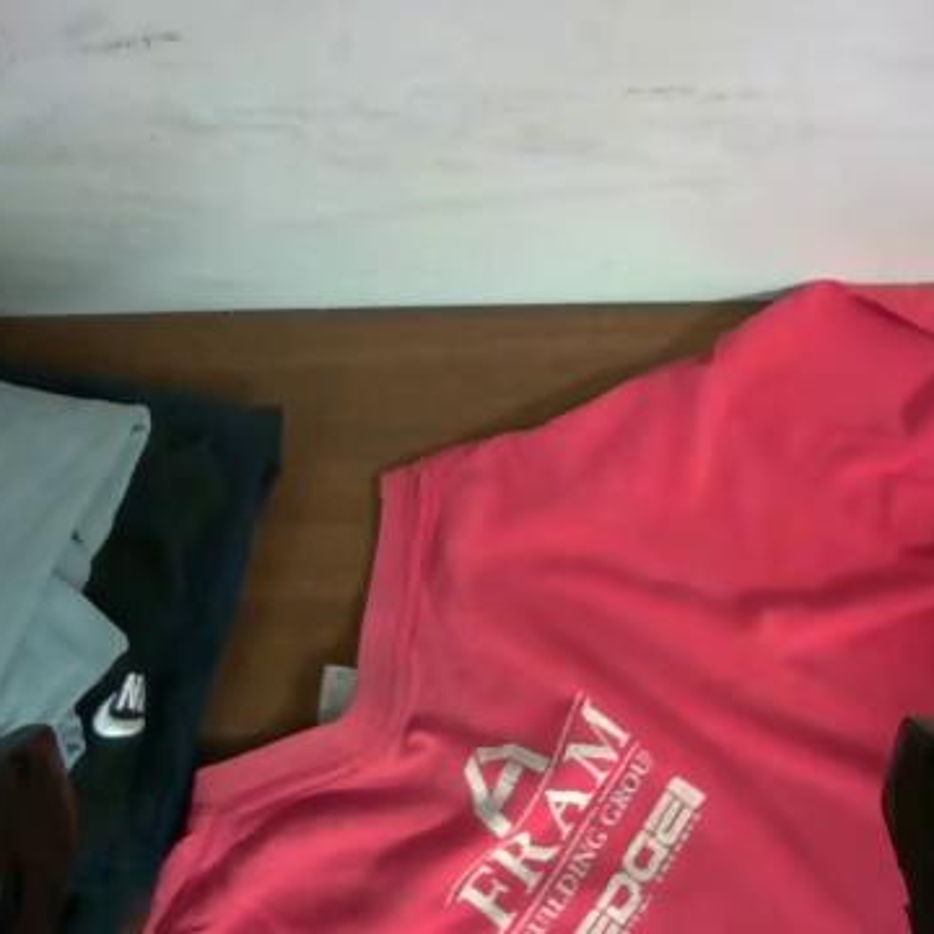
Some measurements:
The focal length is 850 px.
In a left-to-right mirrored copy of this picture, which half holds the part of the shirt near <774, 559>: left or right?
Left

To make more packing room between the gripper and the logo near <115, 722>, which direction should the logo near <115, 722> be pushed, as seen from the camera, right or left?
Left

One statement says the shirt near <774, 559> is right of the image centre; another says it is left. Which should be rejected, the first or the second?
The second

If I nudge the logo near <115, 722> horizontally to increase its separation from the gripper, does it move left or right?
Left

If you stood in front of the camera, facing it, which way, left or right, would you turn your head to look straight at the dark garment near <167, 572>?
Right

